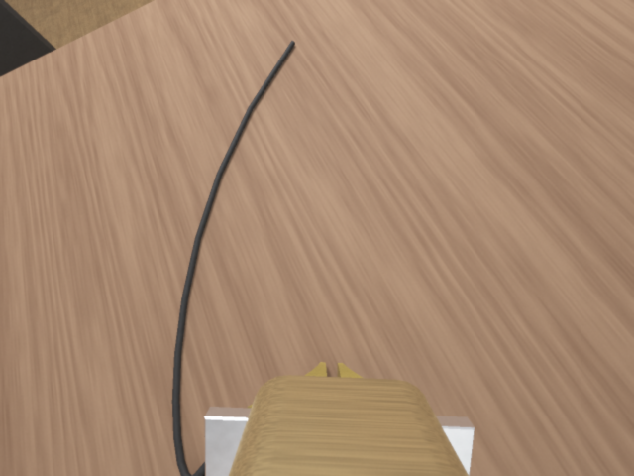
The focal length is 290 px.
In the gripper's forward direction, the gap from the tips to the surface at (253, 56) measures 110 mm.
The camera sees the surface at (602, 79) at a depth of 186 mm.
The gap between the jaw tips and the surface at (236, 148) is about 160 mm.
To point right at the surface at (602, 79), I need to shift 174 mm to the right and 164 mm up.
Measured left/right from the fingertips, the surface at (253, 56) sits 61 mm to the left.
